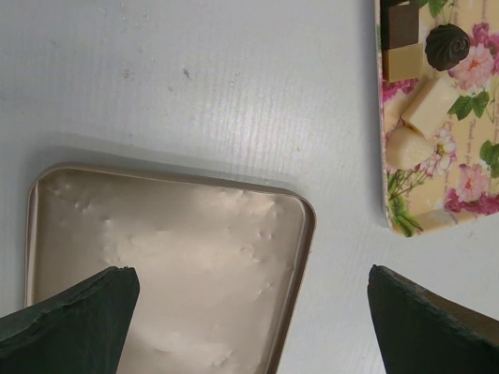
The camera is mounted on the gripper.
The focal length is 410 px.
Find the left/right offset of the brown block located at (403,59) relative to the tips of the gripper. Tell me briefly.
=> 3.8 inches right or so.
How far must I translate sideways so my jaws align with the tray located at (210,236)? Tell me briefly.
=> Estimate: 1.1 inches left.
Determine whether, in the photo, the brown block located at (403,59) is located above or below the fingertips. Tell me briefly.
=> In the photo, the brown block located at (403,59) is above the fingertips.
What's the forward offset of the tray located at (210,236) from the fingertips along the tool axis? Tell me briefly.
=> Around 3.6 inches to go.
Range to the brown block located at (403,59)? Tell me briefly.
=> It's roughly 10.2 inches from the lens.
